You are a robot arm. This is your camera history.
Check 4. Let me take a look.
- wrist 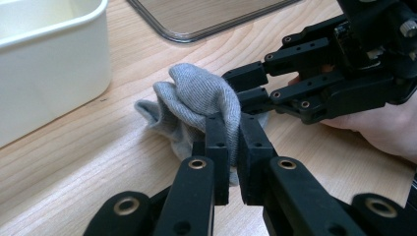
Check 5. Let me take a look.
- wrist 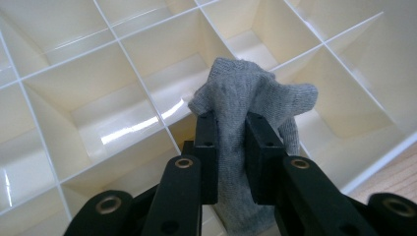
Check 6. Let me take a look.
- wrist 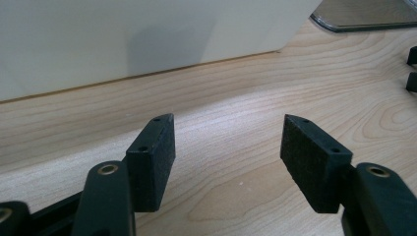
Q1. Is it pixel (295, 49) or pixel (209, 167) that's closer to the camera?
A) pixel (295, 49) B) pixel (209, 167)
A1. B) pixel (209, 167)

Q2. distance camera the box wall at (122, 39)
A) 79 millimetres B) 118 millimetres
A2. B) 118 millimetres

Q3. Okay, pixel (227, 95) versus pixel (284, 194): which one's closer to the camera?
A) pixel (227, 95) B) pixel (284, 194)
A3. B) pixel (284, 194)

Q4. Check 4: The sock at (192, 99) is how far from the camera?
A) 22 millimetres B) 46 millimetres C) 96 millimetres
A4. C) 96 millimetres

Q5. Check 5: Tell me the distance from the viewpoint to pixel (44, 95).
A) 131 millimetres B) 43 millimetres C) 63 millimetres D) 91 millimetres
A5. A) 131 millimetres

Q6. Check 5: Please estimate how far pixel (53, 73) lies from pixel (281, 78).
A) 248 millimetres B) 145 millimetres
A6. B) 145 millimetres

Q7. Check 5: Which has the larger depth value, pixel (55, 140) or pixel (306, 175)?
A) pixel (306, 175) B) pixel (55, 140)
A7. B) pixel (55, 140)

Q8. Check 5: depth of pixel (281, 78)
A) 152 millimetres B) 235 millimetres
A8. A) 152 millimetres

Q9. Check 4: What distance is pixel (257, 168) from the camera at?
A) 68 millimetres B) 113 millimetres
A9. A) 68 millimetres

